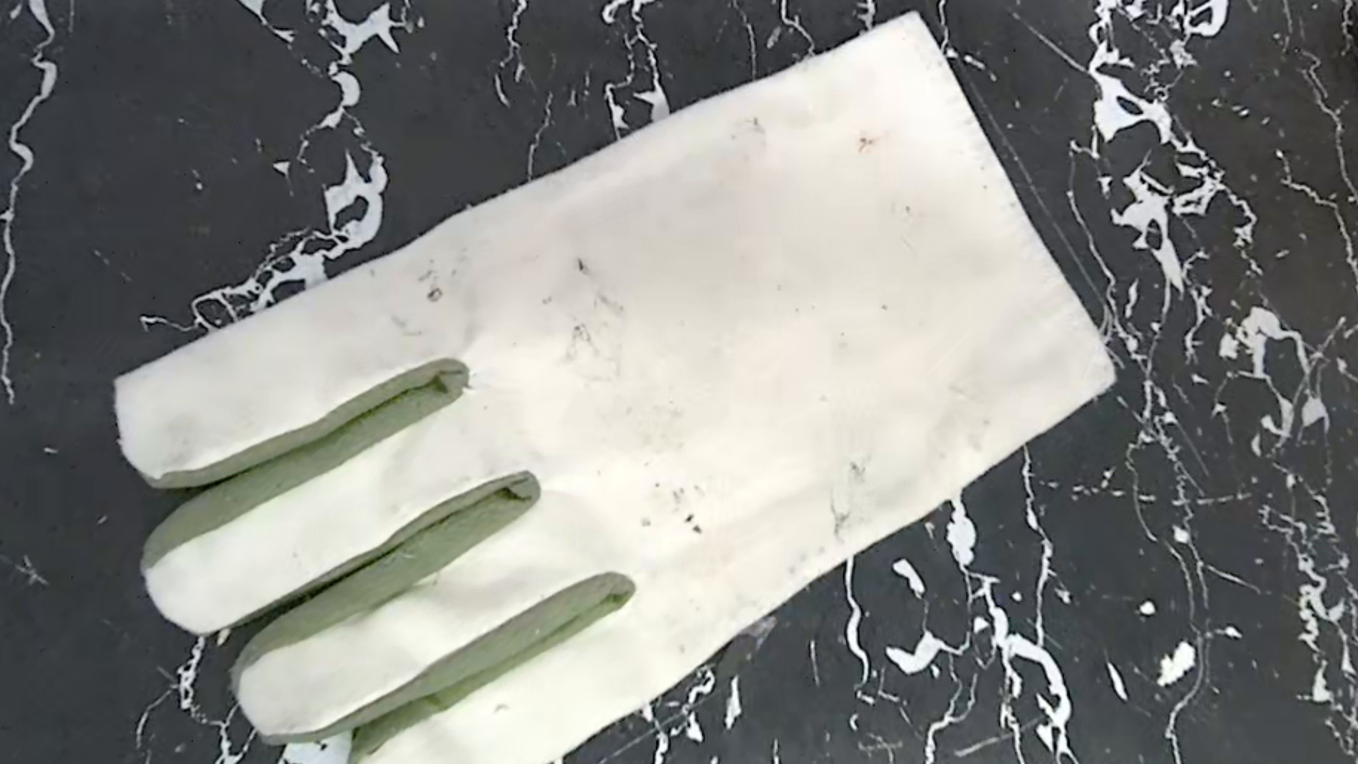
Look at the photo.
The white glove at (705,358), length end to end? 24.6 centimetres
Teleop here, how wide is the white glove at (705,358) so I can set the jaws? 13.3 centimetres
